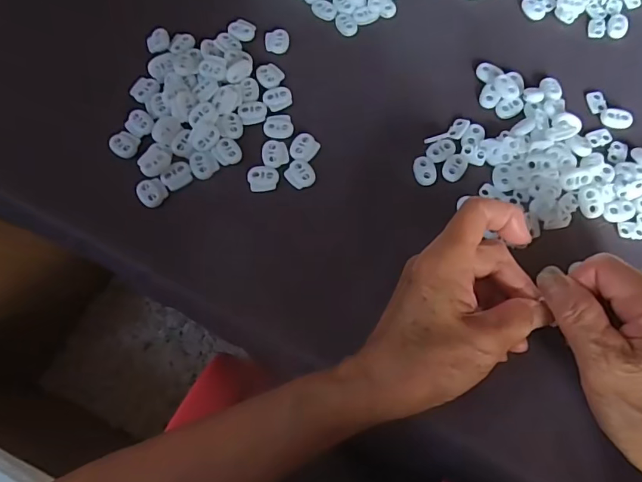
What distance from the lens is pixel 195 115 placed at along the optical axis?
351 millimetres

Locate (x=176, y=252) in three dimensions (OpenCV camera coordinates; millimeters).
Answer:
(-103, 8, 335)

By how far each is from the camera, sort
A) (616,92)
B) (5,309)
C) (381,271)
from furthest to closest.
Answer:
(5,309) → (616,92) → (381,271)

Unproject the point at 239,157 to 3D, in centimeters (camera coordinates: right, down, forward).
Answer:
(-6.0, -6.2, 34.8)

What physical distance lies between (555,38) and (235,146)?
27.8cm

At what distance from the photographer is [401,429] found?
0.34 m

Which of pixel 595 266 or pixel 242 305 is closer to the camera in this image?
pixel 595 266

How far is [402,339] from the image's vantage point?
0.24 metres

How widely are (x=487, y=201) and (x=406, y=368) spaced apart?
0.340ft

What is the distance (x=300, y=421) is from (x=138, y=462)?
0.275 feet

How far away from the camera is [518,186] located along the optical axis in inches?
12.84

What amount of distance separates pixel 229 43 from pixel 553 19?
0.27 m

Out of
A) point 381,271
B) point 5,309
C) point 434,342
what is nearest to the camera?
point 434,342

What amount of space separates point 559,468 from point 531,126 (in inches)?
9.02

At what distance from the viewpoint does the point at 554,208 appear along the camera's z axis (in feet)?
1.04

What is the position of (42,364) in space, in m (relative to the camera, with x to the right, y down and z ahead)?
(-0.448, 0.199, 0.763)

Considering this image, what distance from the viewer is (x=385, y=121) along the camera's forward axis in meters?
0.35

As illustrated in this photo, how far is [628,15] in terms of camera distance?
0.38m

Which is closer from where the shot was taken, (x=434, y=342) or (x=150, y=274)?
(x=434, y=342)

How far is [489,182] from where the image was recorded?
1.089 ft

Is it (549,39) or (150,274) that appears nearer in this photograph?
(150,274)

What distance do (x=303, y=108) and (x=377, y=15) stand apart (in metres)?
0.11

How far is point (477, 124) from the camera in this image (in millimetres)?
346
